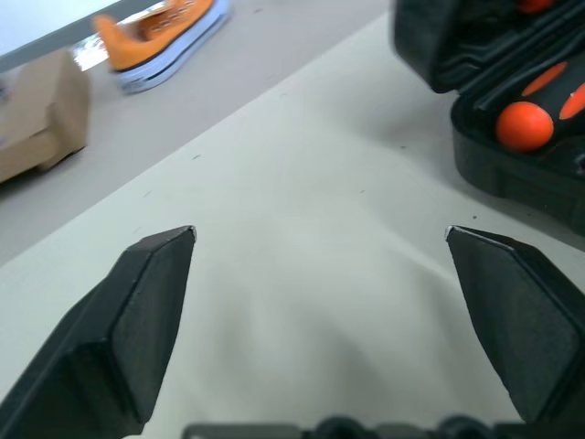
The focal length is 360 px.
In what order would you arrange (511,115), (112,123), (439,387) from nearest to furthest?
(439,387) → (511,115) → (112,123)

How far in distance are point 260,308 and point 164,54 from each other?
0.283 m

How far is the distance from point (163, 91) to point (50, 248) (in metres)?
0.155

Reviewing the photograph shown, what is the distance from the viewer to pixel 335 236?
0.477 feet

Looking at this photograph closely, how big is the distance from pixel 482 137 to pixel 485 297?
75mm

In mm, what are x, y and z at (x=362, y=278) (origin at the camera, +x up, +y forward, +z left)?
(-20, 128, -25)

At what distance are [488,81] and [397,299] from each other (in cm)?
9.9

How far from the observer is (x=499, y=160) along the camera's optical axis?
13.0cm

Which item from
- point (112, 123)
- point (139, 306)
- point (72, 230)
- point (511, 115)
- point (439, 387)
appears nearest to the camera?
point (139, 306)

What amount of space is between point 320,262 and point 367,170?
5.5 centimetres

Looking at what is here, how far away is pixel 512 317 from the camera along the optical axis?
0.241 feet

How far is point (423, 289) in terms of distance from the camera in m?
0.119

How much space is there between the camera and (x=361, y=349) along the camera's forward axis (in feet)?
0.358

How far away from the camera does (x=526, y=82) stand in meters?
0.146

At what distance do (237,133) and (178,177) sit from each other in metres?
0.043

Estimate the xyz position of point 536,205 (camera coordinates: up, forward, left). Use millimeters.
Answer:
(6, 130, -89)

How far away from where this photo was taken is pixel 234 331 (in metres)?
0.121

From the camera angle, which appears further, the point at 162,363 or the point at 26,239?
the point at 26,239

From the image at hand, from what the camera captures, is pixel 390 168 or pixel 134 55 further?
pixel 134 55

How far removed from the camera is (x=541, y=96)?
0.137m

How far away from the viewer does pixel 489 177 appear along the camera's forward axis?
136 millimetres

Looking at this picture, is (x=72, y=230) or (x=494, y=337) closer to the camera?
(x=494, y=337)

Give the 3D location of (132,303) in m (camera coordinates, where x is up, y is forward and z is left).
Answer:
(-0.014, 0.063, 0.028)
